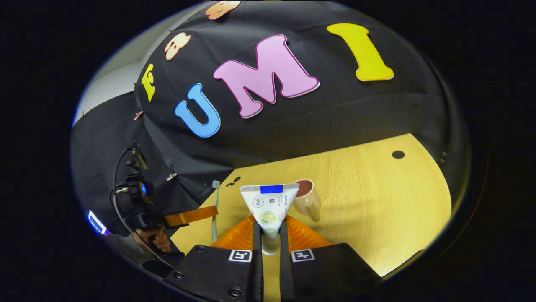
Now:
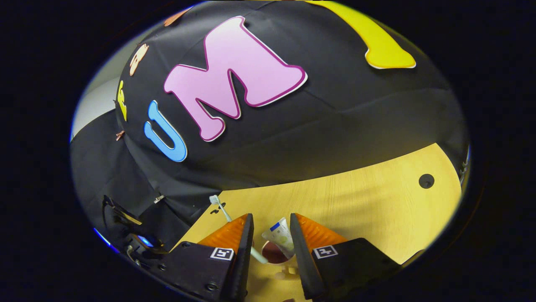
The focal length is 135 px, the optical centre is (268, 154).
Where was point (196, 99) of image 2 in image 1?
[243, 87]
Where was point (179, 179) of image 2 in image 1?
[195, 156]
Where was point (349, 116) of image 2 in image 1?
[341, 108]
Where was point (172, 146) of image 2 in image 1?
[205, 122]
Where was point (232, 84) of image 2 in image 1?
[273, 81]
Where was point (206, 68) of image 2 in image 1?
[256, 68]
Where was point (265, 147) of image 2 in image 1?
[287, 125]
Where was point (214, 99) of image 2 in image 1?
[258, 89]
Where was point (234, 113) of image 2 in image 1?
[271, 100]
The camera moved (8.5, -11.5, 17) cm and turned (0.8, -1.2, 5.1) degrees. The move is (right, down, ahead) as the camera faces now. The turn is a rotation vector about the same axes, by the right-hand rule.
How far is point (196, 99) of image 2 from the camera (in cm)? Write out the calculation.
Same point in image 1: (243, 87)
Lens distortion: too large to triangulate
Depth by eye ≈ 31.6 cm
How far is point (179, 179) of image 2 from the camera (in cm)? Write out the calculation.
Same point in image 1: (195, 156)
Lens distortion: too large to triangulate
Depth by eye ≈ 76.1 cm
